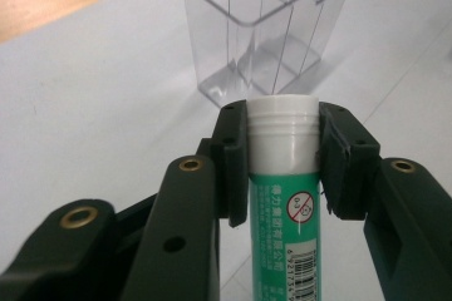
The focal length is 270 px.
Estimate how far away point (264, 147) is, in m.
0.084
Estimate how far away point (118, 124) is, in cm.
22.8
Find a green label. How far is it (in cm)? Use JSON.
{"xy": [284, 195], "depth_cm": 8.0}
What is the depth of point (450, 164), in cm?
24.8
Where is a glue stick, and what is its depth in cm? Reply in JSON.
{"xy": [283, 116], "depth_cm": 8.4}
